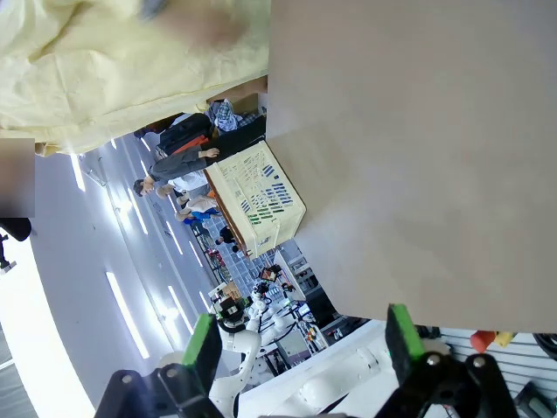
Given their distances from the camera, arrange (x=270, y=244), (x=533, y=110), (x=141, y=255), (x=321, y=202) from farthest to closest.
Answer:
(x=141, y=255)
(x=270, y=244)
(x=321, y=202)
(x=533, y=110)

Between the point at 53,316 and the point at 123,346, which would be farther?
the point at 123,346

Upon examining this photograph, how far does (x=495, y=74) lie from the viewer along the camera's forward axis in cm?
19.6

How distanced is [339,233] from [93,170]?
480.1cm

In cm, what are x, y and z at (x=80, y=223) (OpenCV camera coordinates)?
(-238.7, 16.4, 329.3)

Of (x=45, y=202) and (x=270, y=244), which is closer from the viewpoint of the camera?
(x=270, y=244)

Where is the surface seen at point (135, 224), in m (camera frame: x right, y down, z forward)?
(-2.743, 0.284, 5.606)

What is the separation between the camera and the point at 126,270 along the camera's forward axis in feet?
13.527

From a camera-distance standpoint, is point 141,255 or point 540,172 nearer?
point 540,172

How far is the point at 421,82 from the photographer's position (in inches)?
11.12

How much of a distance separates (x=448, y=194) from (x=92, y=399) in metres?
2.818

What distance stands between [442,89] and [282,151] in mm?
607

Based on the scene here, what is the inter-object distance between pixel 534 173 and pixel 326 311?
4.010m

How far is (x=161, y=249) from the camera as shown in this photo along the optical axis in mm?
6371

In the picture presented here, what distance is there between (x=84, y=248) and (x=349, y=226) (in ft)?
11.336

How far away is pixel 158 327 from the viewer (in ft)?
14.129

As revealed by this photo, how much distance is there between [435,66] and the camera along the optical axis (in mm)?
253

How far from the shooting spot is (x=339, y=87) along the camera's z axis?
0.433m

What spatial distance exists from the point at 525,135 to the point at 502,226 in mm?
106

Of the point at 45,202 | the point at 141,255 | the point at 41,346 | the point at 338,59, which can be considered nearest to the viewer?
the point at 338,59

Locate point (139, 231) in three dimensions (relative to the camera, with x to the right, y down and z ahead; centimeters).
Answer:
(-269.4, 42.4, 569.8)

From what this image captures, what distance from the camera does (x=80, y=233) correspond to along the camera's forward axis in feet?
10.511

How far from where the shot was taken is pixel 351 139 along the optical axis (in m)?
0.479
